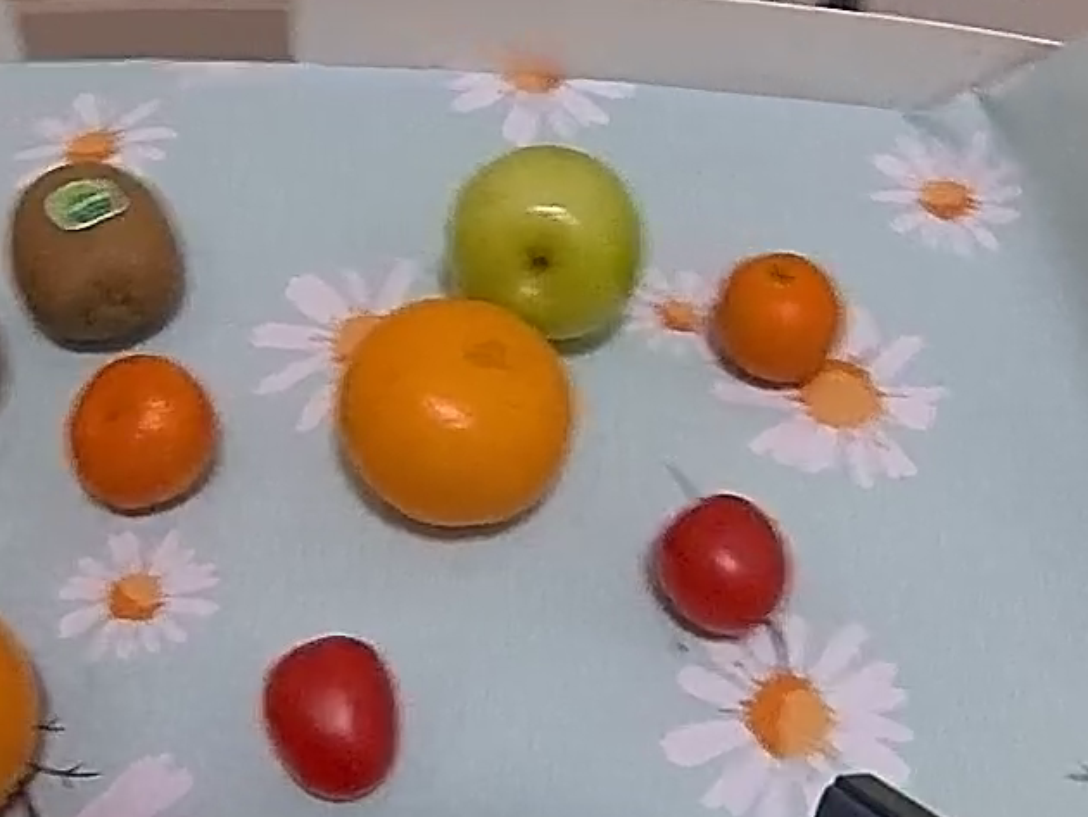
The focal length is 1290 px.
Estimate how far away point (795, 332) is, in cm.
33.8
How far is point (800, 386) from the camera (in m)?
0.35
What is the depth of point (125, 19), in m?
1.47
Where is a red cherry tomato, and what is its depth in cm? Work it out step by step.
Location: (332, 717)
Edge pixels: (318, 640), (345, 802)
Size in pixels = sqrt((345 - 318)^2 + (802 - 640)^2) = 164 px
Actual size: about 3.6 cm
Distance = focal length * actual size / size in pixels = 1290 * 3.6 / 164 = 28.3 cm
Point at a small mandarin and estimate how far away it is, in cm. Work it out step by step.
Location: (145, 432)
Edge pixels: (68, 458), (215, 408)
Size in pixels = sqrt((215 - 68)^2 + (458 - 408)^2) = 155 px
Actual size: about 4.0 cm
Distance = focal length * actual size / size in pixels = 1290 * 4.0 / 155 = 33.3 cm
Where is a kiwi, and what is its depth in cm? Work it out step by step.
Location: (94, 254)
Edge pixels: (16, 287), (174, 225)
Size in pixels = sqrt((174 - 16)^2 + (287 - 225)^2) = 170 px
Actual size: about 4.8 cm
Distance = focal length * actual size / size in pixels = 1290 * 4.8 / 170 = 36.4 cm
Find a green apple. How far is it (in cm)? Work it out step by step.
Location: (543, 237)
Edge pixels: (458, 190), (636, 285)
Size in pixels = sqrt((636 - 458)^2 + (285 - 190)^2) = 202 px
Actual size: about 5.4 cm
Distance = focal length * actual size / size in pixels = 1290 * 5.4 / 202 = 34.5 cm
